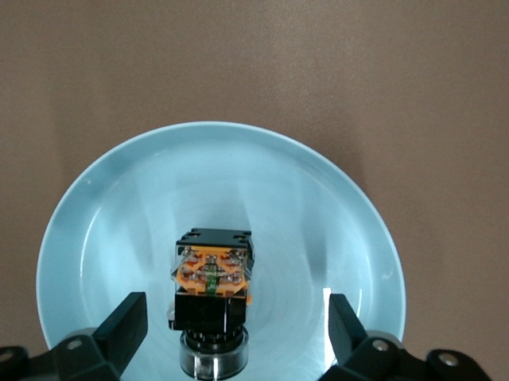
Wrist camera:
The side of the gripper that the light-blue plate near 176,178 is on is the left.
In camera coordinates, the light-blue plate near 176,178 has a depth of 16.2 cm.
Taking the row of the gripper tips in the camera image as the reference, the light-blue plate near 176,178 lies above it.
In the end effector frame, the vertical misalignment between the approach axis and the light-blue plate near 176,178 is 7.0 cm up.
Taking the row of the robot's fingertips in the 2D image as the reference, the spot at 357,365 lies below it.
